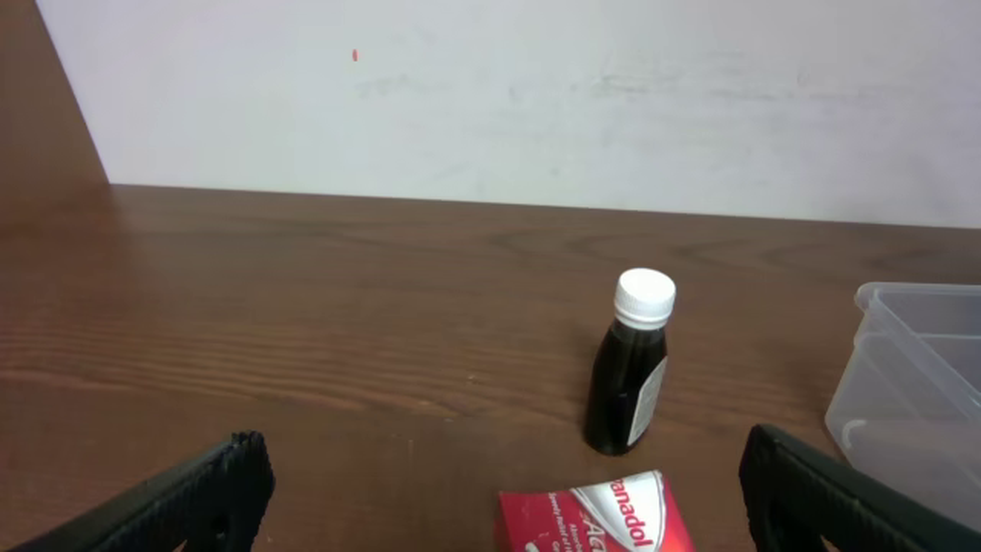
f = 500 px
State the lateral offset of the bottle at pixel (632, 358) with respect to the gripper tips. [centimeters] right by 7.5 centimeters
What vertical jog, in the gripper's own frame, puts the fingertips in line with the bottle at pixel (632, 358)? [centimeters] down by 8.5 centimeters
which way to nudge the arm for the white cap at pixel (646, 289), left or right right
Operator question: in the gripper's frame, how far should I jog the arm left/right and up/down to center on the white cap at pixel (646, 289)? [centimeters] right by 7.8 centimeters and down by 4.6 centimeters
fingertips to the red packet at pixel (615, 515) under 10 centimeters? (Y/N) N
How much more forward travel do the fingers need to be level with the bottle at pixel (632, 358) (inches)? 5.9 inches
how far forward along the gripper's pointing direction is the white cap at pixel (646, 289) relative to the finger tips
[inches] 6.2 inches
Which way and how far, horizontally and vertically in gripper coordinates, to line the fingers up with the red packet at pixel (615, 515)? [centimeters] right by 5.7 centimeters and down by 12.8 centimeters
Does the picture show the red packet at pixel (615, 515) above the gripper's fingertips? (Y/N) N
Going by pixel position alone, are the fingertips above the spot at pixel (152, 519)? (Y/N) Y
